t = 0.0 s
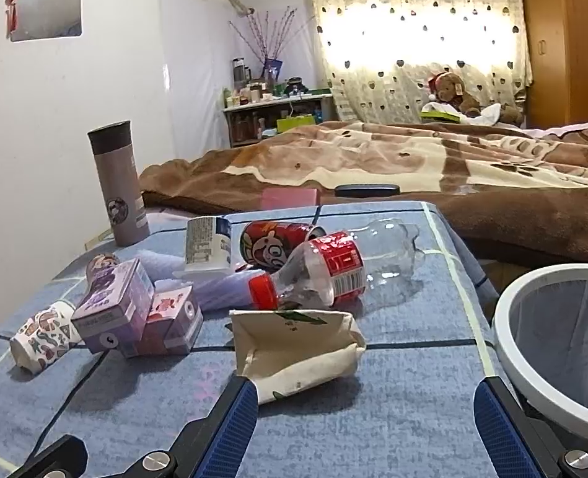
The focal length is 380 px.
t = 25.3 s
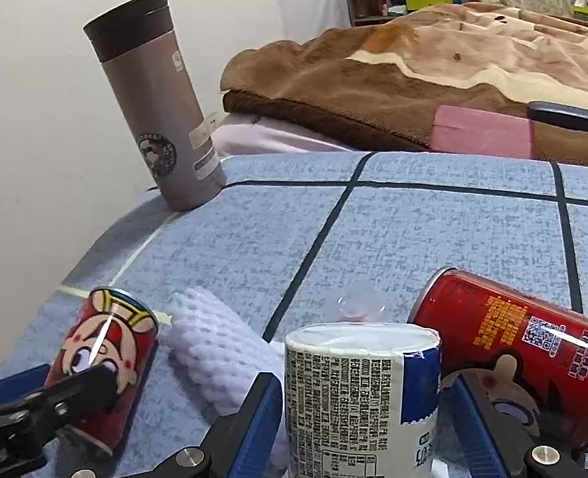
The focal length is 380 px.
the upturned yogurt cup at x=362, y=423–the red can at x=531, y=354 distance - 0.06 m
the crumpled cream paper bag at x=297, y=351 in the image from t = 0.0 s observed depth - 0.24 m
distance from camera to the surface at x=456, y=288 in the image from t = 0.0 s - 0.31 m
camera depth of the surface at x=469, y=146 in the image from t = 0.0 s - 1.20 m
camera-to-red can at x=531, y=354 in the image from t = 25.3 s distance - 0.10 m
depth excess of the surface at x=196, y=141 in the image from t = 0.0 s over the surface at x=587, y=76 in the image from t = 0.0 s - 0.72 m
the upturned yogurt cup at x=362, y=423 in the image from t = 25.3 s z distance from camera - 0.08 m
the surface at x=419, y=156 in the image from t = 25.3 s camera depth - 0.30 m
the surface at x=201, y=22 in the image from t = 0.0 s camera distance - 2.13 m
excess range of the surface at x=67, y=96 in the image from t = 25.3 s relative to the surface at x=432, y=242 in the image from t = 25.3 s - 0.65 m
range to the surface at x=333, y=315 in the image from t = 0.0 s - 0.24 m
